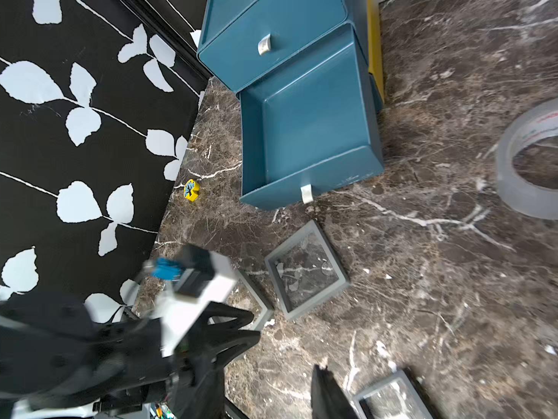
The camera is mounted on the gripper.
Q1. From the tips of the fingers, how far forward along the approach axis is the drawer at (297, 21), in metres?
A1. Looks like 0.303m.

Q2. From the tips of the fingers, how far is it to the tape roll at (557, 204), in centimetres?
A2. About 30.5cm from the tape roll at (557, 204).

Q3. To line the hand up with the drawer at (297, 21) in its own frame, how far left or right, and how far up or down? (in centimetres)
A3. It's 3.4cm right and 16.1cm up in the gripper's frame.

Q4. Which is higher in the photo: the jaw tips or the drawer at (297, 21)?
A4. The drawer at (297, 21) is higher in the photo.

